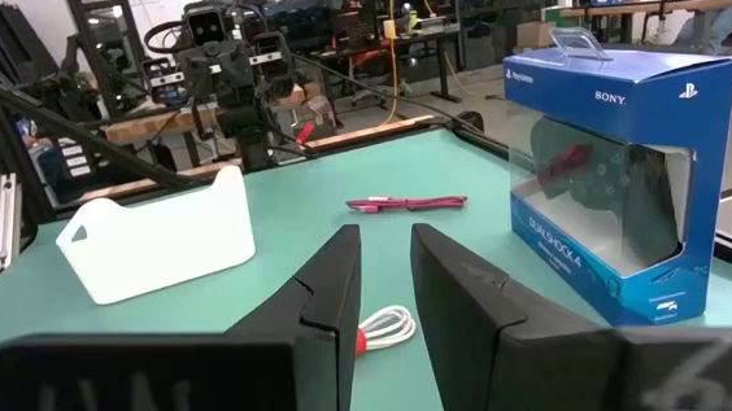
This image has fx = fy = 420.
From where this photo was taken, how far away is the white tray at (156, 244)? (Unit: cm)
Answer:
43.3 cm.
Horizontal alignment with the white tray requires moving which way, left or right?
Answer:
Left.
